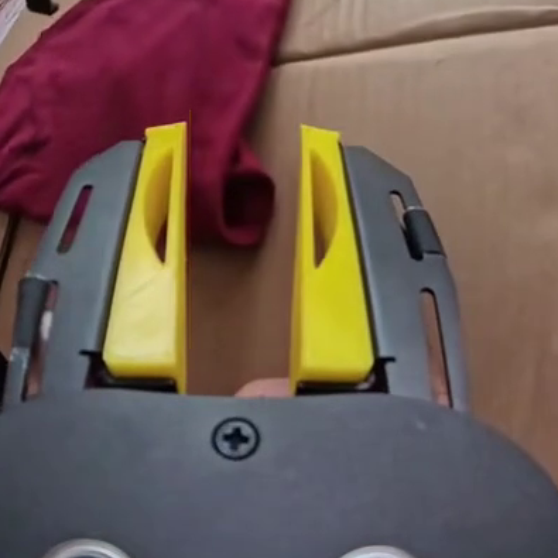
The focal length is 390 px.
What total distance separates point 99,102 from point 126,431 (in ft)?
1.246

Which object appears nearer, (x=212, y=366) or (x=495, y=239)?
(x=495, y=239)

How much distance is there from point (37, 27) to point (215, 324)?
72.1 cm

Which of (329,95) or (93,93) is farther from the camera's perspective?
(93,93)

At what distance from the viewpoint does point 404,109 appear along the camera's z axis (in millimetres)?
200

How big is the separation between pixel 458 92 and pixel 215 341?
194 mm

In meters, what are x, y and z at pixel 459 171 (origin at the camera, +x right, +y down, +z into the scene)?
(0.091, -0.047, 0.183)

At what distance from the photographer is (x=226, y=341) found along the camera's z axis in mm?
232

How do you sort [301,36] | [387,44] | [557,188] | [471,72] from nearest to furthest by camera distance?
[557,188] < [471,72] < [387,44] < [301,36]

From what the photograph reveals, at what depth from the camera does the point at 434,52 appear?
195mm

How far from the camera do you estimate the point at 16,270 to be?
371mm

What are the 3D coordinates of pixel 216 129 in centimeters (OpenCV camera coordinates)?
(-4.0, -9.5, 24.1)

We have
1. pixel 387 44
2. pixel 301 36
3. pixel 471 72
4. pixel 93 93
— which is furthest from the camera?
pixel 93 93

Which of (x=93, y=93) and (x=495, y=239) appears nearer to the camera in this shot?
(x=495, y=239)

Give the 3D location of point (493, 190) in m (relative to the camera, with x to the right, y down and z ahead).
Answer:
(0.103, -0.035, 0.173)

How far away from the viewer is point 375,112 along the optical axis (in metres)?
0.209

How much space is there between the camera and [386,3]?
21.4 cm

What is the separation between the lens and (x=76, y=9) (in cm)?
43.4

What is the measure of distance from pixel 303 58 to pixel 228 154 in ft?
0.296

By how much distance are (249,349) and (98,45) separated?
39.1 centimetres

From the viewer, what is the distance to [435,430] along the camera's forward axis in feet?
0.190

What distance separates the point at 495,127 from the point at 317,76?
0.384ft

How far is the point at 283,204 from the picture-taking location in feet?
0.749
